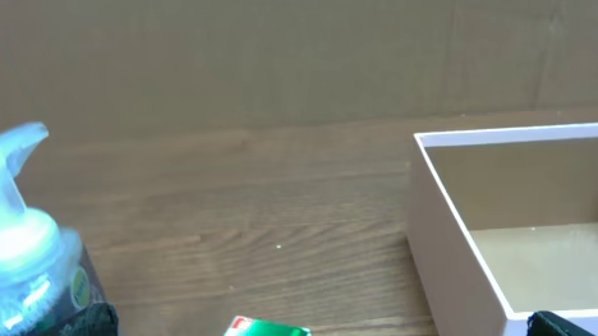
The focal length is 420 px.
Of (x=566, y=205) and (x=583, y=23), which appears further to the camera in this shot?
(x=583, y=23)

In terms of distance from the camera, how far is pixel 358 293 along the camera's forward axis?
0.32 metres

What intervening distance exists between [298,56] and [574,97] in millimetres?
425

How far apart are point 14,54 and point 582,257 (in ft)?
2.25

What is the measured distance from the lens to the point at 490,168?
34.0cm

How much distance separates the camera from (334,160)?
1.698 feet

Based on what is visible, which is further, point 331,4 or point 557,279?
point 331,4

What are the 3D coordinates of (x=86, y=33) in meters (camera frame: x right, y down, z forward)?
(-0.272, -0.172, 0.552)

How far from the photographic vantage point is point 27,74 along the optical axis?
0.58 metres

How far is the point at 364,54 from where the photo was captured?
0.57 meters

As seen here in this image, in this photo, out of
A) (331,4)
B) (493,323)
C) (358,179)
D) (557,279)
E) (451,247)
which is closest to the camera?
(493,323)

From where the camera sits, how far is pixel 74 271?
0.24 metres

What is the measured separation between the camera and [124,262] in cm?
38.0

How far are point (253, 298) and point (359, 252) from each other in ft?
0.33

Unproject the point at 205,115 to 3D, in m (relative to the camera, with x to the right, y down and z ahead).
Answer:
(-0.134, -0.075, 0.611)

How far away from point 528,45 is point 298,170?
1.231 feet

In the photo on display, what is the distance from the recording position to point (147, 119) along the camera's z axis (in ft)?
2.00

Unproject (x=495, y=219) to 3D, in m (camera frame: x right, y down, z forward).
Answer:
(0.179, 0.046, 0.365)

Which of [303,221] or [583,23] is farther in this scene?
[583,23]

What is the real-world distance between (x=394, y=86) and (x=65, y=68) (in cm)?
44.8

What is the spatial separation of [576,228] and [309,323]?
263mm

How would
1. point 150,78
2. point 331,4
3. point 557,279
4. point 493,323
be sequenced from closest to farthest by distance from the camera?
point 493,323
point 557,279
point 331,4
point 150,78

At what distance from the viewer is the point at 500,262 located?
1.100 feet
